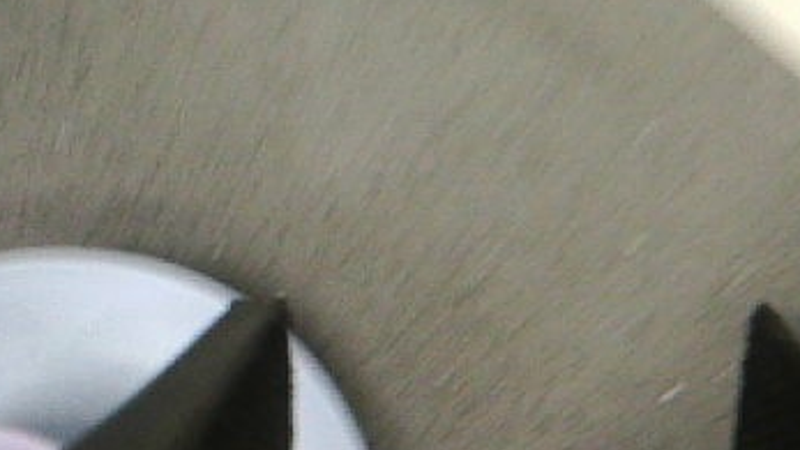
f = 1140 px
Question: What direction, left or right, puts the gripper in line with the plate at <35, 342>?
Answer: My answer: left.

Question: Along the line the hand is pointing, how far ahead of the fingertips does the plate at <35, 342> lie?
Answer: 21.5cm in the pointing direction.

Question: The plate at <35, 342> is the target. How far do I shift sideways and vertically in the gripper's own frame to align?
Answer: It's 15.6cm to the left and 13.4cm down in the gripper's frame.

